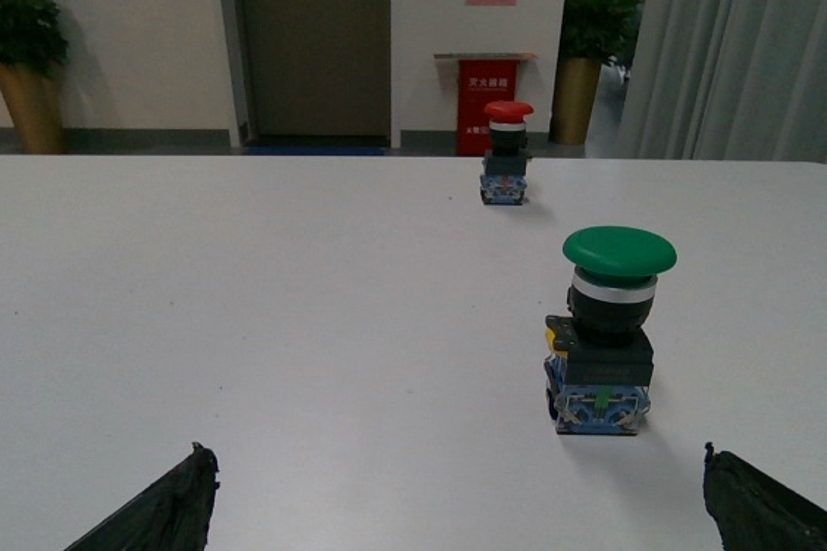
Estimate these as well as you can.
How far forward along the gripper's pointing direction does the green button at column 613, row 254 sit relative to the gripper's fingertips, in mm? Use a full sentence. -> Along where the gripper points, the separation between its tips and the green button at column 613, row 254 is 112 millimeters.
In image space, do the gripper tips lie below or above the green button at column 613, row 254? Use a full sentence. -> In the photo, the gripper tips are below the green button at column 613, row 254.
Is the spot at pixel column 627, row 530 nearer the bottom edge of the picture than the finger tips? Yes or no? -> Yes.
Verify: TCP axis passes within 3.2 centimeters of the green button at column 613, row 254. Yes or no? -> no
